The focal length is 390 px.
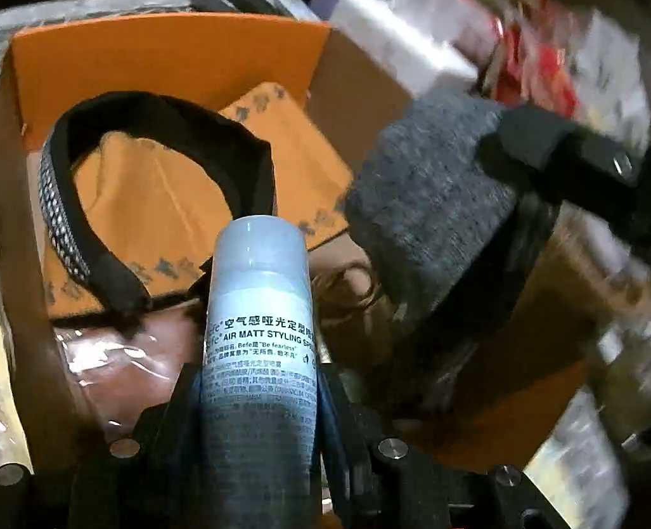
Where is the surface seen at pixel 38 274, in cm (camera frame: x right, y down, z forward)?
(-13.8, 0.4, 15.4)

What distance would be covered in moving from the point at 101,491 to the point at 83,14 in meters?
0.477

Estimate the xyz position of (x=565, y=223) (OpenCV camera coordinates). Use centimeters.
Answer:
(22.9, -3.9, 31.8)

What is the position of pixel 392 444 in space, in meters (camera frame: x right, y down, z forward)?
(0.016, 0.040, 0.081)

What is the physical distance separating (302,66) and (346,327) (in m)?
0.206

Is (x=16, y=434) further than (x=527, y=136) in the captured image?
Yes

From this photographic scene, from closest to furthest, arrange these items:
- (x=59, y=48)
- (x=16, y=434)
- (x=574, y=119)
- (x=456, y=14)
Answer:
(x=16, y=434) < (x=59, y=48) < (x=574, y=119) < (x=456, y=14)

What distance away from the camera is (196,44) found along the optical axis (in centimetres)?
22.0

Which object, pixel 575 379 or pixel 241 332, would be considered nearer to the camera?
pixel 241 332

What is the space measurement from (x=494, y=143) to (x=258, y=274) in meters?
0.081

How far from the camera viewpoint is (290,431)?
9.2 centimetres

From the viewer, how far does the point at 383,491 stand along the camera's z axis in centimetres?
7.2

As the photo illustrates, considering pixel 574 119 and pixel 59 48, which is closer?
pixel 59 48

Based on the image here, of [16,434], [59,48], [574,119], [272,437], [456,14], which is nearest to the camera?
[272,437]

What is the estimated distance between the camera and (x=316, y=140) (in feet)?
0.890

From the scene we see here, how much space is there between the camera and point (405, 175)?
0.113 meters

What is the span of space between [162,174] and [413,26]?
1.111ft

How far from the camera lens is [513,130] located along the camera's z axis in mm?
97

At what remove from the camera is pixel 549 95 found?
11.31 inches

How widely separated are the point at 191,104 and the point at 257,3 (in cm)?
33.1

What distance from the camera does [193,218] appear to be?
21.5 cm

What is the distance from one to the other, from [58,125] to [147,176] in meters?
0.060

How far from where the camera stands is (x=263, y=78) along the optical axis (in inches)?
10.89
